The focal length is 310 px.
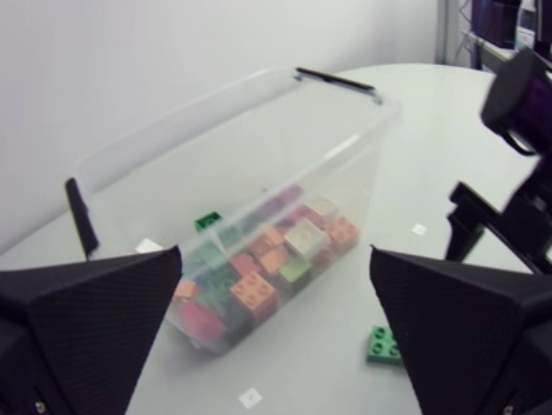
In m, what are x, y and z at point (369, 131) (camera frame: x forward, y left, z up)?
(0.227, -0.072, 0.057)

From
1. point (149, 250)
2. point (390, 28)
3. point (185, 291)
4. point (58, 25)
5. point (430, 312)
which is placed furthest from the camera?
point (390, 28)

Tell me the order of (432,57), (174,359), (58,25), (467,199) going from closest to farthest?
(467,199) < (174,359) < (58,25) < (432,57)

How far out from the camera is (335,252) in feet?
1.106

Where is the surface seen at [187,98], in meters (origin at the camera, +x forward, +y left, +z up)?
(0.581, 0.178, 0.216)

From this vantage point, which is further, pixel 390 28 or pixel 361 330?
pixel 390 28

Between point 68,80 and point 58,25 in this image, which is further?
point 68,80

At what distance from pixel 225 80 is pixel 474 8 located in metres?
1.225

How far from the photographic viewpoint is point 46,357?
0.129 ft

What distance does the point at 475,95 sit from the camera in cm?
63.0

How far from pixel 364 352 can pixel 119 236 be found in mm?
270

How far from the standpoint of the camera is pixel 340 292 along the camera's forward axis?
1.077 feet

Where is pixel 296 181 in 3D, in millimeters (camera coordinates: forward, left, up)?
(194, -13, 16)

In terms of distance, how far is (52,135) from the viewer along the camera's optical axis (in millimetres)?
429

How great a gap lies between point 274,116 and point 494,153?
406mm

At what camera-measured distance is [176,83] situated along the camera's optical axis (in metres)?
0.549

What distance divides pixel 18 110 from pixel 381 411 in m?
0.630

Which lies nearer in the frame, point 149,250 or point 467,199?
point 467,199

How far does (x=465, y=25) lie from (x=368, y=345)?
1546 millimetres

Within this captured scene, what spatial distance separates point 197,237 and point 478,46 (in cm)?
147.4

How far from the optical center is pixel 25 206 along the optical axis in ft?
1.446

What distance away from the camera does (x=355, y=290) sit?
1.077 ft

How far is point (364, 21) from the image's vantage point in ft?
2.653
